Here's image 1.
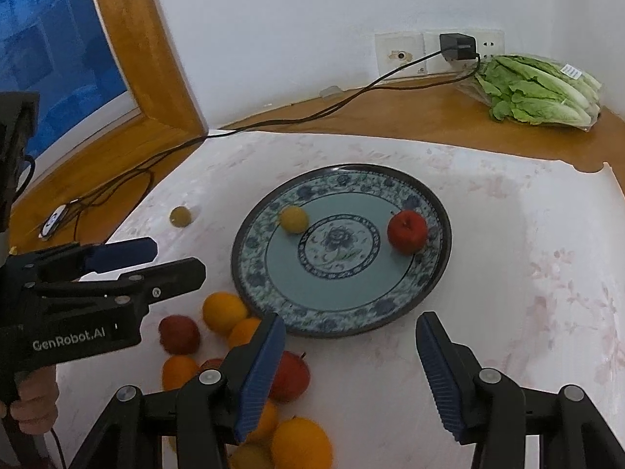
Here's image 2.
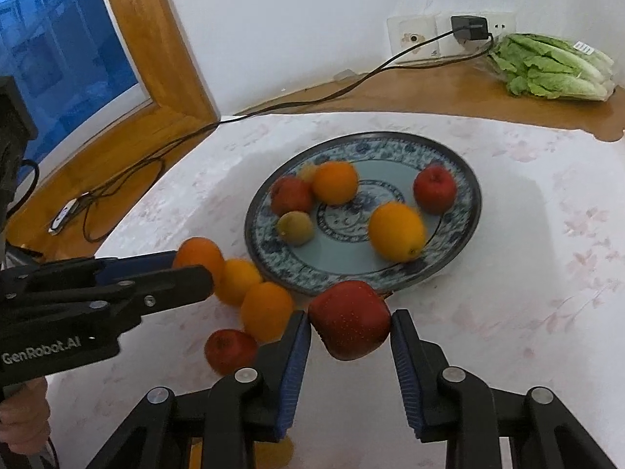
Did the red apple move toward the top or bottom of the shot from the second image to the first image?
Top.
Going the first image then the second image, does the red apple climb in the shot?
No.
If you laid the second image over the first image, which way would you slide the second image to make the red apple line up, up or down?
Up.
